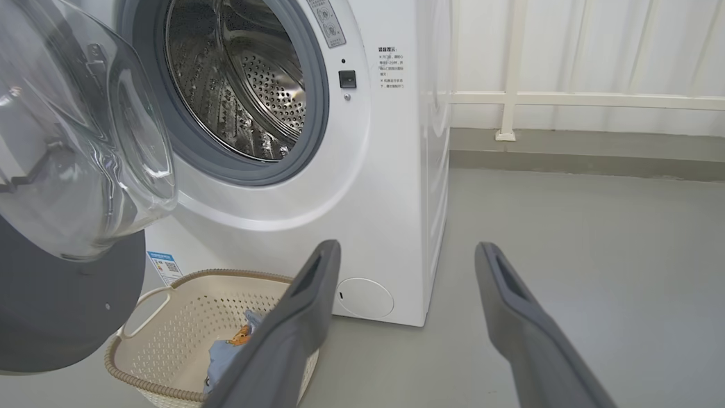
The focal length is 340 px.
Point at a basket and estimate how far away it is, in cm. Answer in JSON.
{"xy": [162, 334], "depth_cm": 56.9}
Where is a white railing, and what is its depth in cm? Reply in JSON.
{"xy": [612, 101], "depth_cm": 113.5}
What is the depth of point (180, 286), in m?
0.598
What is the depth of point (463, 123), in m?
1.315
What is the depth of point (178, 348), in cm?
59.4
